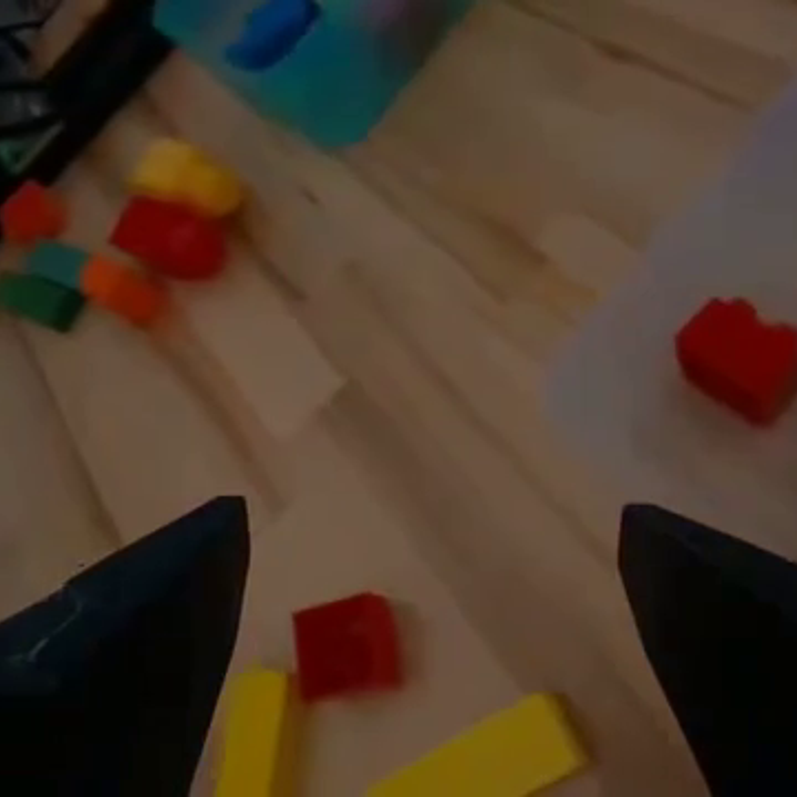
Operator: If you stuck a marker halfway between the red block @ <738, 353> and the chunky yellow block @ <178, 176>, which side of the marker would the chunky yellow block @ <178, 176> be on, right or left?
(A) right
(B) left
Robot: B
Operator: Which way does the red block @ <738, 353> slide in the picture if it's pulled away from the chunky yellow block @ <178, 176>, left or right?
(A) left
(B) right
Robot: B
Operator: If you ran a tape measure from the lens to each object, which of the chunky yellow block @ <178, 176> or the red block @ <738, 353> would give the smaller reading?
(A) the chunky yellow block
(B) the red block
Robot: B
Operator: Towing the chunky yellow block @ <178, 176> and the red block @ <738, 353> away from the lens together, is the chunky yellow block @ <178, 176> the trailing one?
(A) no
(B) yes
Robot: A
